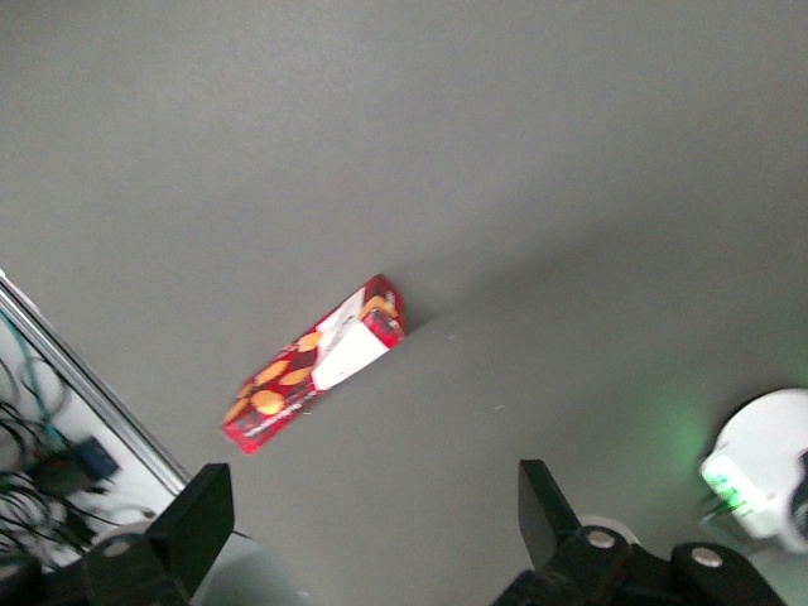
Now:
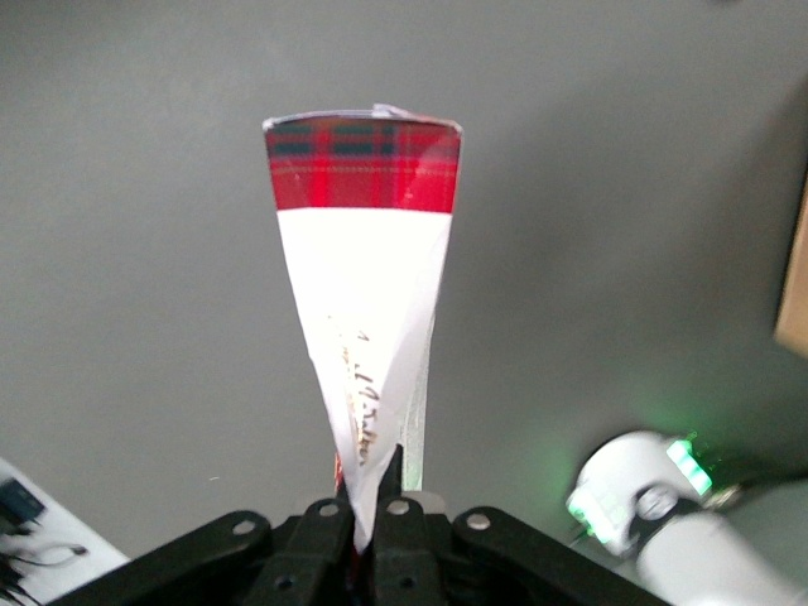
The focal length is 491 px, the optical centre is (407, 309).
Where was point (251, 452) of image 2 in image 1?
[348, 387]
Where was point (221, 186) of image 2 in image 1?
[341, 72]
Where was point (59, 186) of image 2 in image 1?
[174, 69]
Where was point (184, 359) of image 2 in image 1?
[286, 274]
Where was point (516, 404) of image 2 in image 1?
[648, 349]
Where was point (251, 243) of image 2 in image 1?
[368, 140]
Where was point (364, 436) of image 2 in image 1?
moved
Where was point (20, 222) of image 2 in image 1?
[133, 111]
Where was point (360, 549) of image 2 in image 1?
on the gripper
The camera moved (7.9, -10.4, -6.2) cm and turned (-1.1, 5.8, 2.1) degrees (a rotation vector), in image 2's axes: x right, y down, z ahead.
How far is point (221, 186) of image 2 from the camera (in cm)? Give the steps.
In image 1: (341, 72)
Lens distortion: small
With the camera's turn undone = (341, 72) rotated by (1.1, -5.8, -2.1) degrees = (279, 59)
Disparity in y = 59 − 186 = -127 px
Pixels from centre = 59 − 309 = -250 px
Depth = (focal length × move down − pixels from centre × move ahead) / disparity = (491 × (-10.4) − (-250) × (-6.2)) / (-127) = (-5106.4 − 1550) / (-127) = -6656.4 / (-127) = 52.4 cm
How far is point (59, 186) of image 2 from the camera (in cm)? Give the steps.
In image 1: (174, 69)
Lens distortion: small
With the camera's turn undone = (174, 69) rotated by (1.1, -5.8, -2.1) degrees = (97, 53)
Disparity in y = 53 − 186 = -133 px
Pixels from centre = 53 − 309 = -256 px
Depth = (focal length × move down − pixels from centre × move ahead) / disparity = (491 × (-10.4) − (-256) × (-6.2)) / (-133) = (-5106.4 − 1587.2) / (-133) = -6693.6 / (-133) = 50.3 cm
